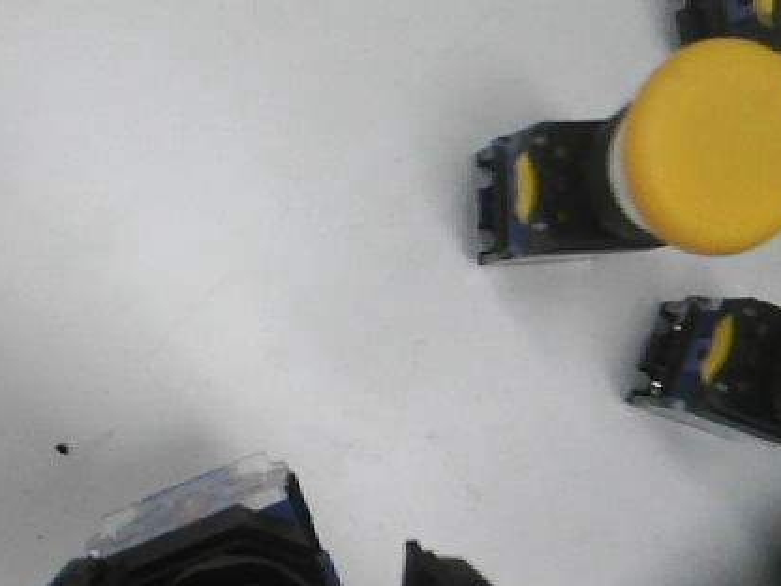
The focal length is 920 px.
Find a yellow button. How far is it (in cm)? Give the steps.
Location: (723, 139)
Opposite edges: (723, 38), (723, 252)
Size in pixels = 252 − 38 = 214 px
Real size ≈ 3.8 cm
Depth = focal length × real size / size in pixels = 920 × 3.8 / 214 = 16.3 cm
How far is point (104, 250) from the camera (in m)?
0.22
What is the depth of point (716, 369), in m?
0.21
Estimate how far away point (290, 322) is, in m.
0.23
